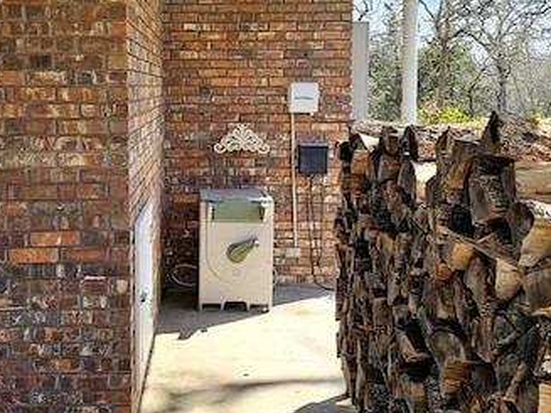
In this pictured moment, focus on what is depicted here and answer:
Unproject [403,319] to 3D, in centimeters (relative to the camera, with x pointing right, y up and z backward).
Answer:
(46, -40, -257)

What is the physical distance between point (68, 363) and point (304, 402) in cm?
133

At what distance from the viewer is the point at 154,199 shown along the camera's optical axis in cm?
462

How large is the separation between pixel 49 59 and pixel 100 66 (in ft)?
0.79

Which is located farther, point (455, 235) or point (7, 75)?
point (7, 75)

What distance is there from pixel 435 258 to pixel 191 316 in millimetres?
3279

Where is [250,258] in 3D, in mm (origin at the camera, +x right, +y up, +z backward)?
(-205, -393, -5193)

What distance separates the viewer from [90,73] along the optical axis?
3011mm

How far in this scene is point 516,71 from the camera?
1344cm

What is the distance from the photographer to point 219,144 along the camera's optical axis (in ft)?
18.6

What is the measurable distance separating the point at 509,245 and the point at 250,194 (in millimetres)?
3838

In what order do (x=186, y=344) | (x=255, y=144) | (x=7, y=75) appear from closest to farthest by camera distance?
(x=7, y=75), (x=186, y=344), (x=255, y=144)

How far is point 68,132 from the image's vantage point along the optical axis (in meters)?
3.04

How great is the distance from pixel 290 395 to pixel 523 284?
254 cm

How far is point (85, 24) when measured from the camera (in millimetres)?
2974

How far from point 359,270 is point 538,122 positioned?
1746 millimetres

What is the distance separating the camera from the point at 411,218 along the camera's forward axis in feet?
8.11

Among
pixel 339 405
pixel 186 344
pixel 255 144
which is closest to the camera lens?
pixel 339 405

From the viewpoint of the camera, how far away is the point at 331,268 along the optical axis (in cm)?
600

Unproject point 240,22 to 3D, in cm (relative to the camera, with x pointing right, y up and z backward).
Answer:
(-30, 158, -559)

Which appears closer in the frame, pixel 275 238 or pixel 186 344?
pixel 186 344

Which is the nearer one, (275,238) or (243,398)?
(243,398)

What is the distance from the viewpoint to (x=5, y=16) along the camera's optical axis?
292 cm
